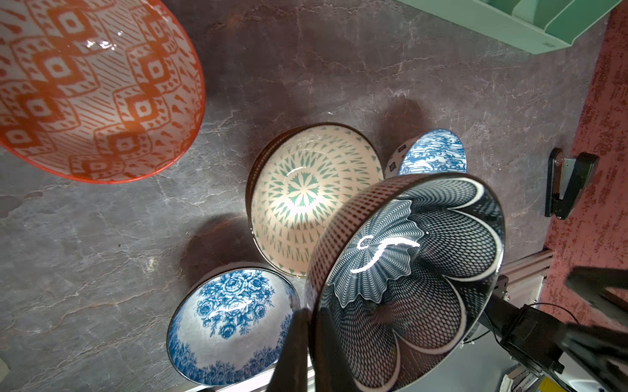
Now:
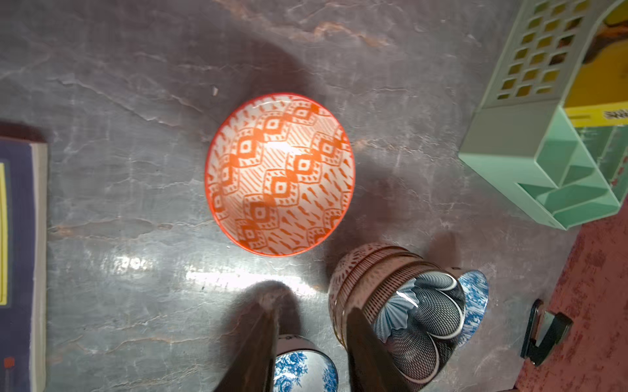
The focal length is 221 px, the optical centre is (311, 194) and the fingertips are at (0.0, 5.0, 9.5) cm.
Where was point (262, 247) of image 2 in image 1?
[113, 175]
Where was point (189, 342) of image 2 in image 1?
[136, 298]
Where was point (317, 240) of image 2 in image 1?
[183, 147]
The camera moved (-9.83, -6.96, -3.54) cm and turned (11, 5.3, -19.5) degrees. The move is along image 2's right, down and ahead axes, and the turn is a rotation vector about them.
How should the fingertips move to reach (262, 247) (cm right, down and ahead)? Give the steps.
In image 1: (113, 175)
Lens distortion: small
With the camera's turn undone = (113, 175) rotated by (-11, -5.3, 19.5) degrees = (92, 144)
Shift in x = 92 - 262 = -170 px
Pixels from centre = 92 - 311 = -219 px
Depth = (focal length * move right - pixels from centre * move ahead) / shift = (221 * (-9.83) - (-219) * (-3.54)) / (-170) = (-2172.43 - 775.26) / (-170) = -2947.69 / (-170) = 17.3 cm
Right of the camera ~ -3.8 cm
Down from the camera ~ 3.9 cm
Offset = (right, down, depth) - fingertips = (-3.8, 3.9, 17.3) - (0.0, 5.0, 9.5) = (-3.8, -1.1, 7.8) cm
If I closed now, would that point be between the fingertips? no
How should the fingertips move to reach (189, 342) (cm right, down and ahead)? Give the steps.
In image 1: (136, 298)
Lens distortion: small
With the camera's turn undone = (136, 298) rotated by (-11, -5.3, 19.5) degrees = (42, 283)
Shift in x = 42 - 189 = -147 px
Pixels from centre = 42 - 311 = -269 px
Depth = (focal length * move right - pixels from centre * move ahead) / shift = (221 * (-9.83) - (-269) * (-3.54)) / (-147) = (-2172.43 - 952.26) / (-147) = -3124.69 / (-147) = 21.3 cm
Right of the camera ~ -11.8 cm
Down from the camera ~ 13.5 cm
Offset = (right, down, depth) - fingertips = (-11.8, 13.5, 21.3) - (0.0, 5.0, 9.5) = (-11.8, 8.5, 11.8) cm
If I closed now, would that point be between the fingertips? no
